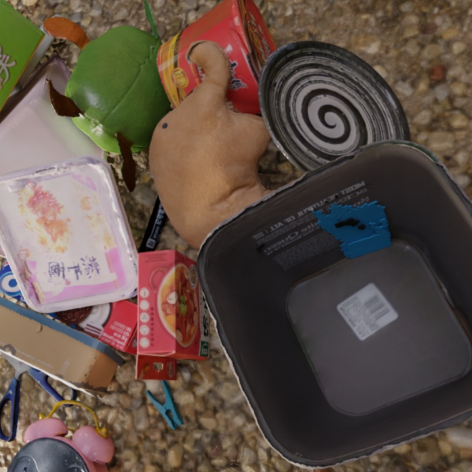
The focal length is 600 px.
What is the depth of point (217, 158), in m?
0.585
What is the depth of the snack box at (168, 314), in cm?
63.6
